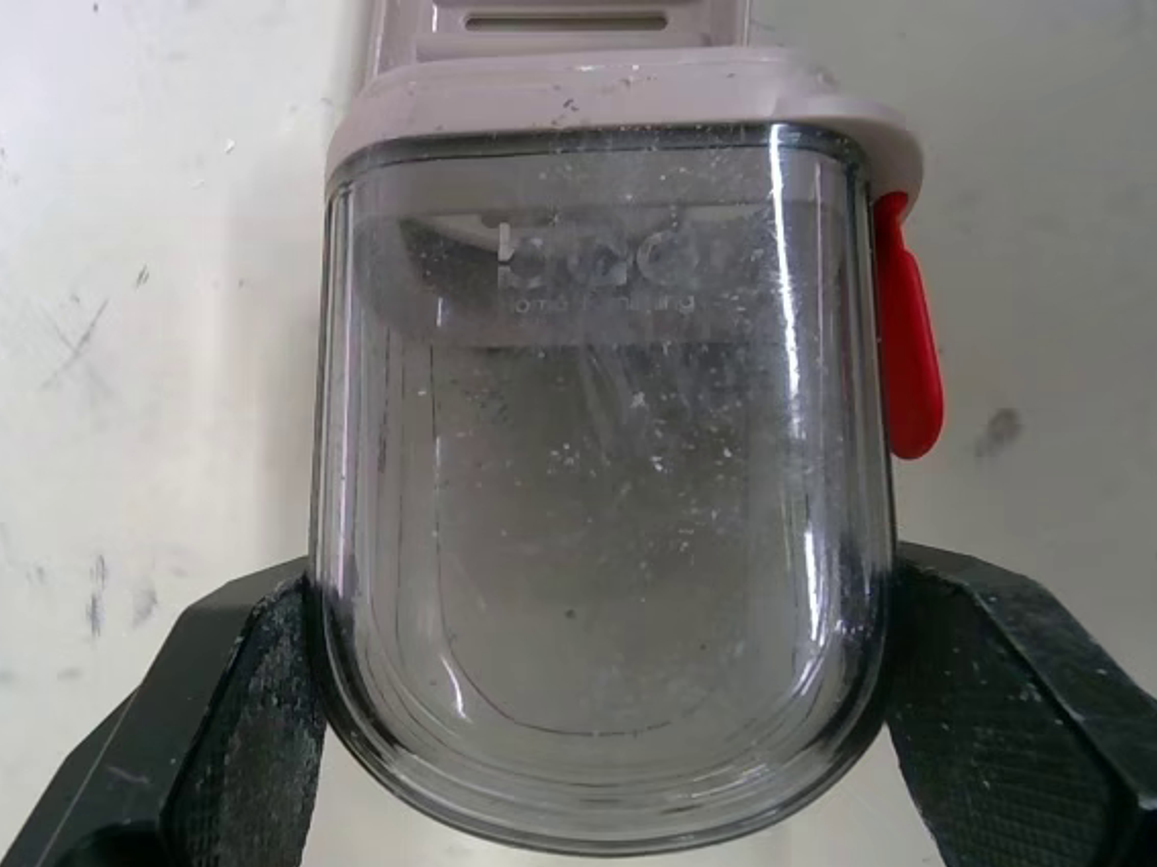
What's the range from the camera to the red latch at x=911, y=372, in inches? Return JSON.
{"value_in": 3.5}
What's your best estimate of how long the red latch at x=911, y=372 is, in inches? Return JSON.
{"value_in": 1.2}
